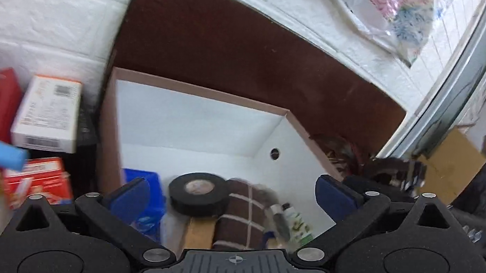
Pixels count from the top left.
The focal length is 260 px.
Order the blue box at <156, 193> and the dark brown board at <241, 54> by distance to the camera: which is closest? I'd say the blue box.
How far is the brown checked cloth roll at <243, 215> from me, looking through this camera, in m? I'd say 0.314 m.
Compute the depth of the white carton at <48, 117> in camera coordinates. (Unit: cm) It's roughly 22.0 cm from the lens.
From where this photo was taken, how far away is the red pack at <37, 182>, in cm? Estimated at 17.2 cm.
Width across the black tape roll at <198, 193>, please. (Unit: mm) Somewhere near 73 mm.
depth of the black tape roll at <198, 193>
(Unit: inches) Depth: 12.2 in.
